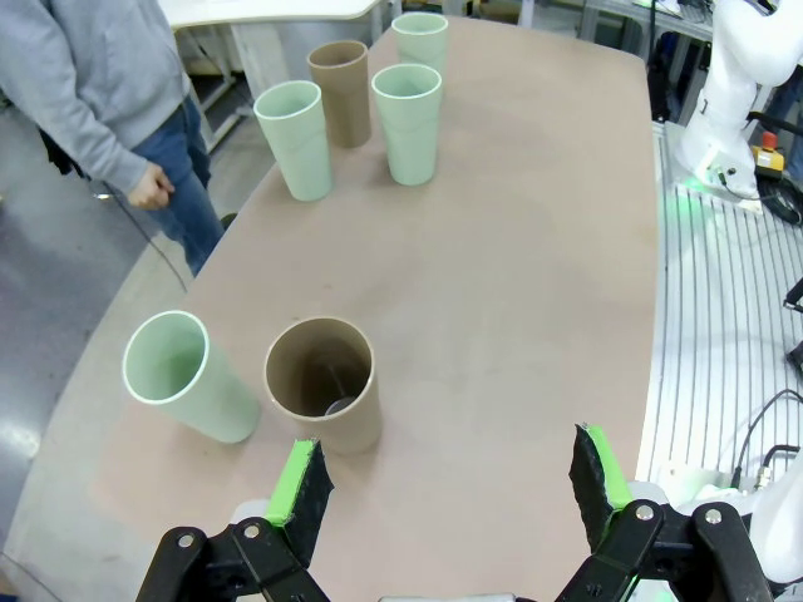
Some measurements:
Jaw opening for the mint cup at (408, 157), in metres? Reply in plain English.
The breadth of the mint cup at (408, 157) is about 0.074 metres.

